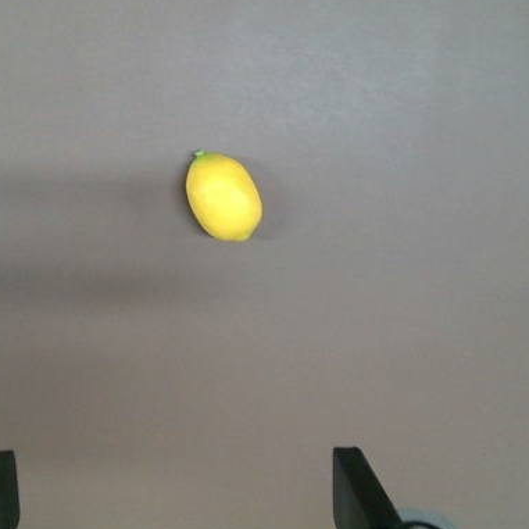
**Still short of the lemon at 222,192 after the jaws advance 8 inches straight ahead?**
Yep.

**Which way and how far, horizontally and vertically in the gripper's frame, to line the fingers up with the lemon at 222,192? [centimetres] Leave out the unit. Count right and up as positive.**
2.4, 8.3

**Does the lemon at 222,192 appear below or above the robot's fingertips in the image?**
Above.

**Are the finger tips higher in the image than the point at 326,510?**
Yep.

